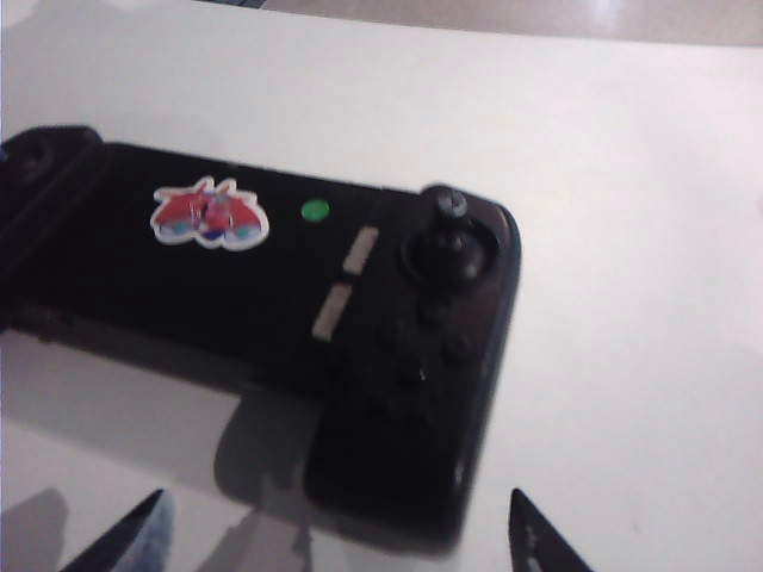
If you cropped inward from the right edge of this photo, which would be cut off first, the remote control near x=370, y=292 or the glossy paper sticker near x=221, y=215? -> the remote control
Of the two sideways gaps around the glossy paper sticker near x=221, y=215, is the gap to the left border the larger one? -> no
